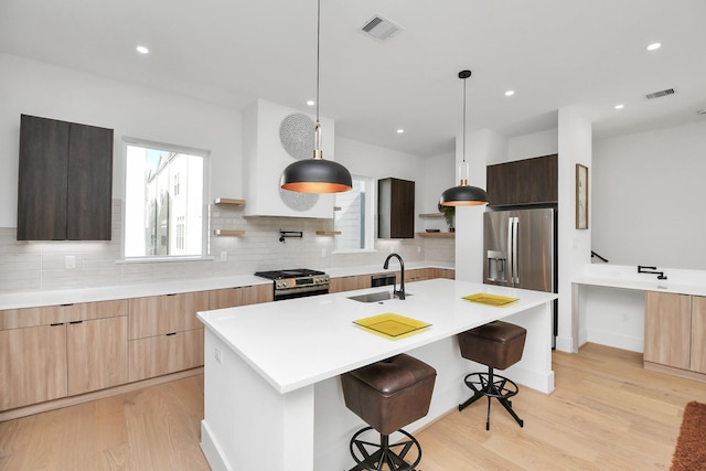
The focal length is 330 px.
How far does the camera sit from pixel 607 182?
4727 millimetres

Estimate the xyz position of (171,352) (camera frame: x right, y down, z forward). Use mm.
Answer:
(-1700, 1095, 3104)

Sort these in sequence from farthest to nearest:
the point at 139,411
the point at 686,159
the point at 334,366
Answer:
the point at 686,159 > the point at 139,411 > the point at 334,366

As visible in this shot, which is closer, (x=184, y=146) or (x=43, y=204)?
(x=43, y=204)

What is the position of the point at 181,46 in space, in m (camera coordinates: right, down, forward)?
(-1.38, -1.52, 2.67)

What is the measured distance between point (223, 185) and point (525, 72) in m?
3.39

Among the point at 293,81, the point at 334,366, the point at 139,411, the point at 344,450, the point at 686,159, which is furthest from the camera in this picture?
the point at 686,159

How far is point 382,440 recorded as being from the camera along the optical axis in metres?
1.79

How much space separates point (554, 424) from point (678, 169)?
3.85 metres

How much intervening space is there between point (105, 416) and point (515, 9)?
4191 mm

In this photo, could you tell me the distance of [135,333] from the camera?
2.90 meters

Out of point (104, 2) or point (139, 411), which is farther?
point (139, 411)

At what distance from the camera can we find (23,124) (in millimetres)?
2646

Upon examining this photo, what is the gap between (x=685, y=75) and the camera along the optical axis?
119 inches

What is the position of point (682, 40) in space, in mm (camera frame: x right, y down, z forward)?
(2493, -1478, 2508)

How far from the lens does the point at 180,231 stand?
3783 mm

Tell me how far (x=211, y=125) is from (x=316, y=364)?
3.46m

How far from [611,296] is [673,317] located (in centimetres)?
91

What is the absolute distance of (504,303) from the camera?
241 cm

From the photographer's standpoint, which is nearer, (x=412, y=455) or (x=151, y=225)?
(x=412, y=455)

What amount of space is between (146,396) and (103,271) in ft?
4.13

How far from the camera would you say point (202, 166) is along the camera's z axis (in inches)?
154

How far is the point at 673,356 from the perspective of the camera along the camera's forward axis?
11.0 ft
